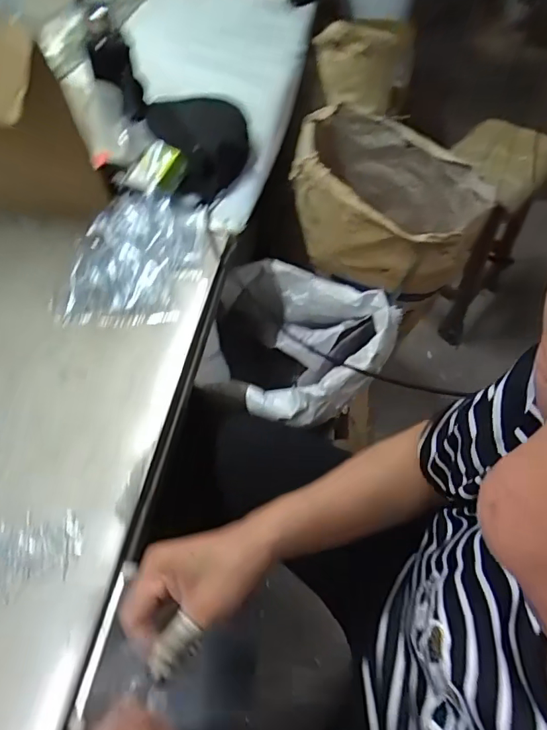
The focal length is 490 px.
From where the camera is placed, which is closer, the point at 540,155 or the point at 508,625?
the point at 508,625

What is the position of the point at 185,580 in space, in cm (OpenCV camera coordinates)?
(-6.2, 15.2, 34.7)

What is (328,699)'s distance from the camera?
1.641ft

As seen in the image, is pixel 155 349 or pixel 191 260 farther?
pixel 191 260

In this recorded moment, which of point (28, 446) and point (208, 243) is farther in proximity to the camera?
point (208, 243)

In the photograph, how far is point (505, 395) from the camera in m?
0.32

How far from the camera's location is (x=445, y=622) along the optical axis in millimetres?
310

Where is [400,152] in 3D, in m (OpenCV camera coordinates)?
(0.276, -0.459, 1.061)

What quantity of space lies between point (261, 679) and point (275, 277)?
557mm

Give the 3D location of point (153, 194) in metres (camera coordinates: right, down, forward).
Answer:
(-0.174, -0.247, 0.709)

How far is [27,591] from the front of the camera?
0.40m

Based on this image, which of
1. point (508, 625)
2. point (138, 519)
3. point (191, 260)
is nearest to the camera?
point (508, 625)

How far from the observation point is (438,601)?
0.32m

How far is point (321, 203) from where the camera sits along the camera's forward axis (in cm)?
93.6

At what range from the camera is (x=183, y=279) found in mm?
640

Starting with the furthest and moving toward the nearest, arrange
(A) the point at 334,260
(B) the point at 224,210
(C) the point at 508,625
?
(A) the point at 334,260, (B) the point at 224,210, (C) the point at 508,625

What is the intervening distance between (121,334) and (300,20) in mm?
1297

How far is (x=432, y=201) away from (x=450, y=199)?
54 millimetres

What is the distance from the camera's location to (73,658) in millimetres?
380

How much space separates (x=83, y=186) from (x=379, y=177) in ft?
2.28

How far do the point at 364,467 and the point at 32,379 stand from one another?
1.218ft

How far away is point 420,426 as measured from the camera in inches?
18.77

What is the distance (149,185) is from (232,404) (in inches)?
13.21
